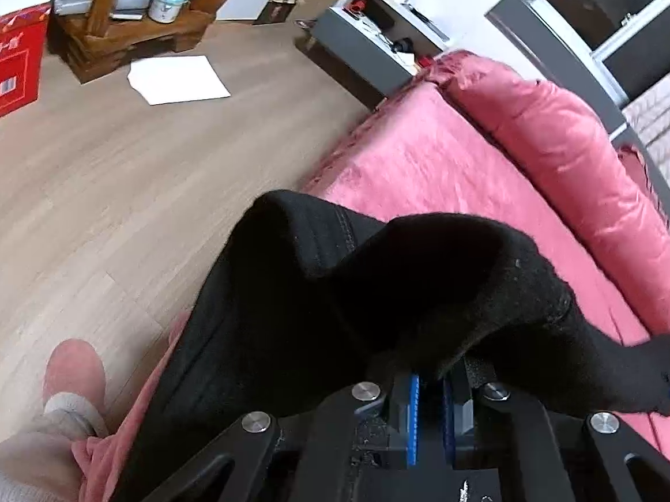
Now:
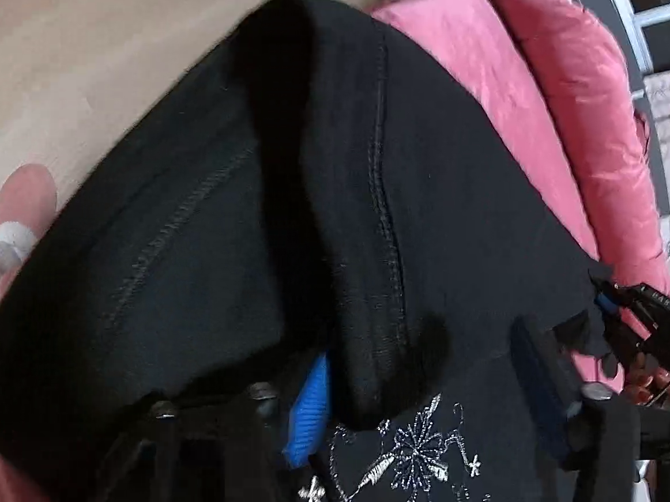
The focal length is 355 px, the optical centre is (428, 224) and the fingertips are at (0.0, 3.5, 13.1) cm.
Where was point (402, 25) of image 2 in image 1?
[369, 179]
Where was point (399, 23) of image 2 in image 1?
[366, 179]
